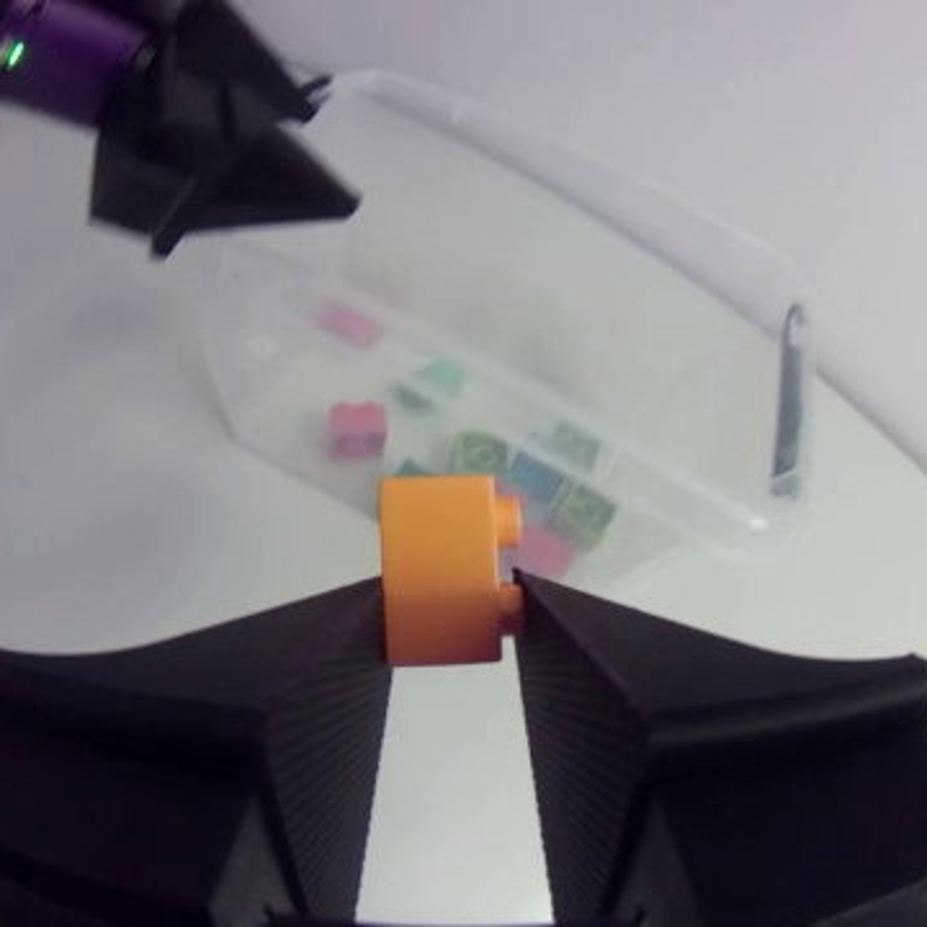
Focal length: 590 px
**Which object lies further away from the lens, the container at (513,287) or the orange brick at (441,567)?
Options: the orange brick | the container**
the container

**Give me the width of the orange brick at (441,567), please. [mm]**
19 mm.

